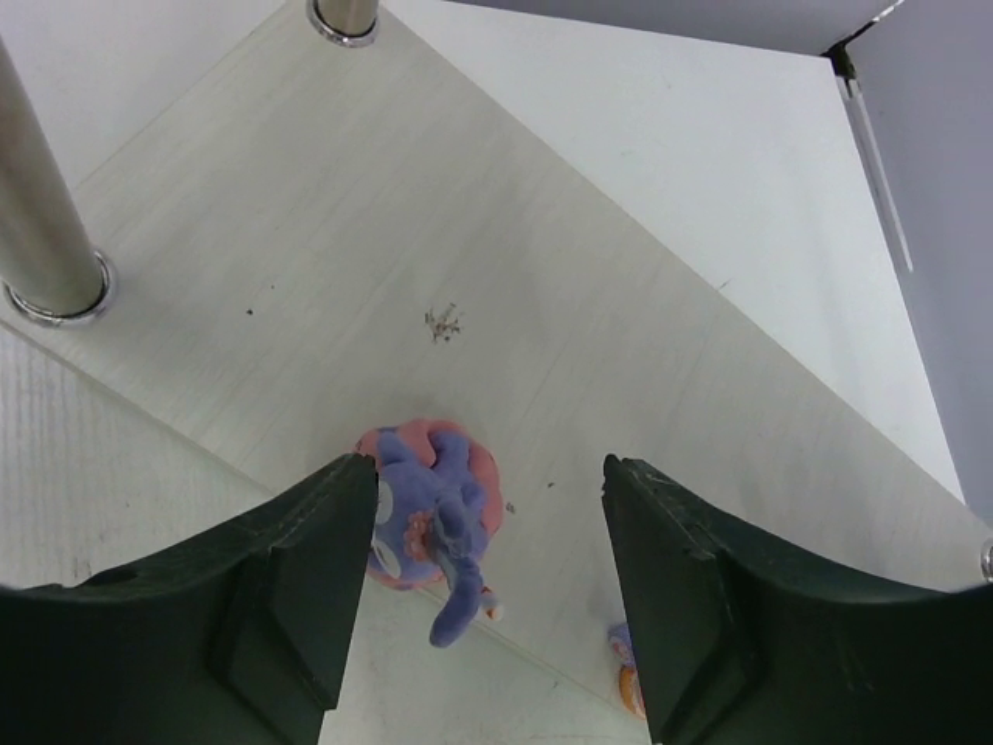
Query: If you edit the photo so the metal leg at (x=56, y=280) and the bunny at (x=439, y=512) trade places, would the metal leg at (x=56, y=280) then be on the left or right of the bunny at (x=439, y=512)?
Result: right
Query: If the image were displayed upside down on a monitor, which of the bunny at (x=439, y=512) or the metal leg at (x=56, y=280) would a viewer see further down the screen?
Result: the metal leg
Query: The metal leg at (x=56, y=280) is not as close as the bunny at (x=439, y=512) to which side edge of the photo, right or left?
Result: right
